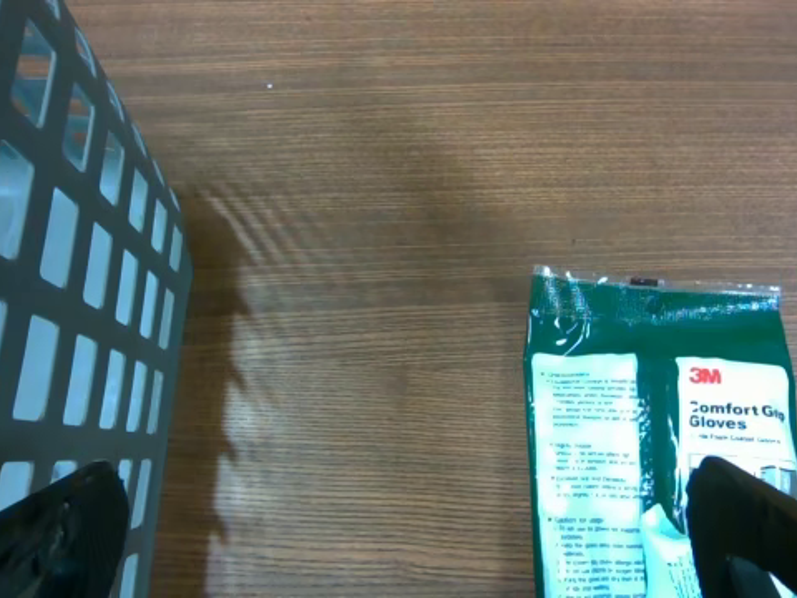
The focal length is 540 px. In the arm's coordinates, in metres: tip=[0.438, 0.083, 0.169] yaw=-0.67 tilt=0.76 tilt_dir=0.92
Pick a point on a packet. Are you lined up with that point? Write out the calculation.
Packet: at (660, 381)
Where the gripper would land if it went straight down: (413, 477)
Gap right in the picture ≈ 0.122 m
Gap up in the picture ≈ 0.046 m
Picture right, in the arm's axes = (cos(yaw), sin(yaw)) = (cos(-0.67), sin(-0.67)) = (0.784, -0.621)
Picture up, in the arm's axes = (-sin(yaw), cos(yaw)) = (0.621, 0.784)
Move = gap right × picture right + gap up × picture up = 0.122 × (0.784, -0.621) + 0.046 × (0.621, 0.784) = (0.124, -0.040) m
New position = tip + move = (0.438, 0.083) + (0.124, -0.040) = (0.562, 0.043) m
Length of the move = √(0.124² + (-0.040)²) = 0.130 m
Lined up (within 0.02 m)? 0.130 ≥ 0.02, so no
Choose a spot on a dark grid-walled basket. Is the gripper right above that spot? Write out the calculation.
Dark grid-walled basket: at (35, 266)
Where the gripper would land if it went straight down: (413, 477)
Gap right in the picture ≈ -0.100 m
Gap up in the picture ≈ 0.054 m
Picture right, in the arm's axes = (cos(yaw), sin(yaw)) = (cos(-0.67), sin(-0.67)) = (0.784, -0.621)
Picture up, in the arm's axes = (-sin(yaw), cos(yaw)) = (0.621, 0.784)
Move = gap right × picture right + gap up × picture up = -0.100 × (0.784, -0.621) + 0.054 × (0.621, 0.784) = (-0.045, 0.104) m
New position = tip + move = (0.438, 0.083) + (-0.045, 0.104) = (0.393, 0.187) m
Length of the move = √((-0.045)² + 0.104²) = 0.113 m
Lined up (within 0.02 m)? 0.113 ≥ 0.02, so no
